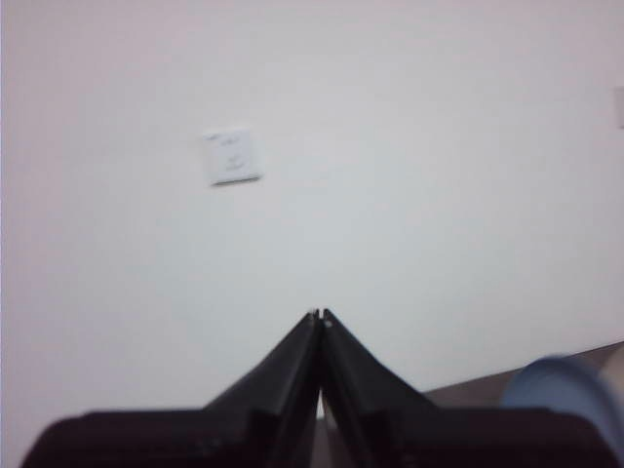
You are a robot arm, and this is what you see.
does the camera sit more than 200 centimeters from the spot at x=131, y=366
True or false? False
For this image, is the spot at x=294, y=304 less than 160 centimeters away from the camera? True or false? True
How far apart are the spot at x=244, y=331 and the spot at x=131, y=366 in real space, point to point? The vector from the spot at x=244, y=331 to the spot at x=131, y=366 has a length of 19.7 centimeters.
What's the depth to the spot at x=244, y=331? From the lens, the spot at x=244, y=331 is about 80.1 centimeters away.
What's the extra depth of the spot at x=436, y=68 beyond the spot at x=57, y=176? The depth of the spot at x=436, y=68 exceeds that of the spot at x=57, y=176 by 11.5 centimeters.
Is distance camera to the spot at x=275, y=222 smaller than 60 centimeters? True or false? False
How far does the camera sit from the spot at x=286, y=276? The spot at x=286, y=276 is at a depth of 81.0 centimeters.
